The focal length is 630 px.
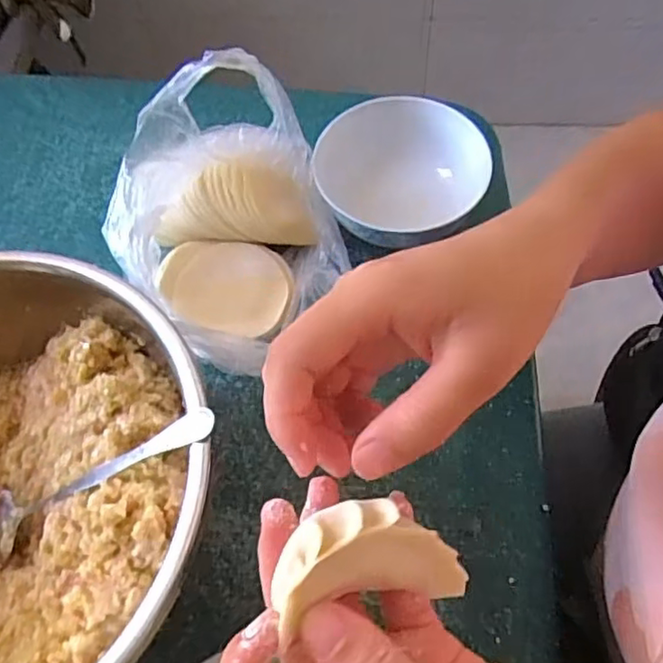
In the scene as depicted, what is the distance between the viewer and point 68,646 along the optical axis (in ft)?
0.990

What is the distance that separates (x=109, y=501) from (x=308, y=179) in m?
0.247

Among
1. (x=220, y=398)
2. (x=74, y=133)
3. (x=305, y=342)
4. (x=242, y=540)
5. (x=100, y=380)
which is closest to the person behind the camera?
(x=305, y=342)

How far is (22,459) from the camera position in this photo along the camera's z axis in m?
0.375

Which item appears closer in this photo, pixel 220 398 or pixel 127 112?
pixel 220 398

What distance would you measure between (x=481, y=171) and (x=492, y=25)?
1.095m

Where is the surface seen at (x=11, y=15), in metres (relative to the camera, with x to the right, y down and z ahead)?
(-0.494, -0.488, 0.989)

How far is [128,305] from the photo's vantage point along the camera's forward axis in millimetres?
348

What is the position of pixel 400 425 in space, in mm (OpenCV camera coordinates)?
(22, 31, 203)

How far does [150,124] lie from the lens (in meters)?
0.387

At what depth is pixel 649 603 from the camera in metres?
0.266

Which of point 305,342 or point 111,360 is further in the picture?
point 111,360

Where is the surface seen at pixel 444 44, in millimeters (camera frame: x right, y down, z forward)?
(256, -649, 1411)

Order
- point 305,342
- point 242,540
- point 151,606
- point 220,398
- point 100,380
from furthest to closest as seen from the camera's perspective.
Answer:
point 220,398 → point 242,540 → point 100,380 → point 151,606 → point 305,342

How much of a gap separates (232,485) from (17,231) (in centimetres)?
28.1

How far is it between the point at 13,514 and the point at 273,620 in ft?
0.718

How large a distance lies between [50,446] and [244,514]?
0.121 m

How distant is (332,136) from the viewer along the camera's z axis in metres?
0.468

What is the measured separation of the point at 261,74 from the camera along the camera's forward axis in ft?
1.258

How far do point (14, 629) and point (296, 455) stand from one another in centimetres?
22.0

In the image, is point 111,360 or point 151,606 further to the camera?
point 111,360

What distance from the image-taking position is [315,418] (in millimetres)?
232

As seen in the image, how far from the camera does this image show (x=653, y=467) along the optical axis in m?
0.275
